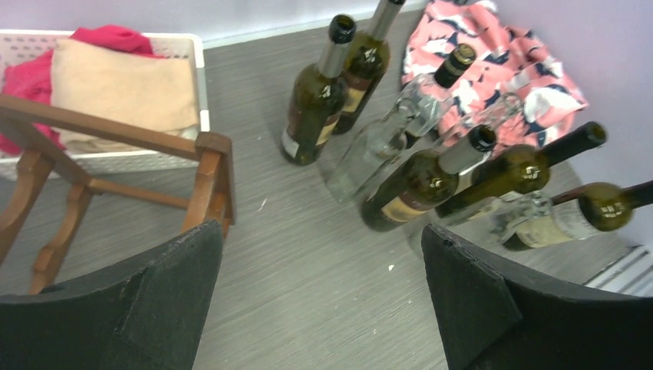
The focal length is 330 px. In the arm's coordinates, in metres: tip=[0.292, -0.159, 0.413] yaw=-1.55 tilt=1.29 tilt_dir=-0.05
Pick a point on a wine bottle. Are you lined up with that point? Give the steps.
Wine bottle: at (318, 99)
Going straight down, the gripper lands at: (266, 301)
Offset right in the picture ≈ 0.037 m
Offset up in the picture ≈ 0.227 m
Picture right, in the arm's axes = (cos(yaw), sin(yaw)) = (cos(-1.55), sin(-1.55)) = (0.021, -1.000)
Picture up, in the arm's axes = (-sin(yaw), cos(yaw)) = (1.000, 0.021)
Move = offset right × picture right + offset up × picture up = 0.037 × (0.021, -1.000) + 0.227 × (1.000, 0.021) = (0.228, -0.032) m
Goal = tip + move = (0.292, -0.159) + (0.228, -0.032) = (0.520, -0.191) m
Length of the move = √(0.228² + (-0.032)²) = 0.230 m
Lined up (within 0.02 m)? 0.230 ≥ 0.02, so no
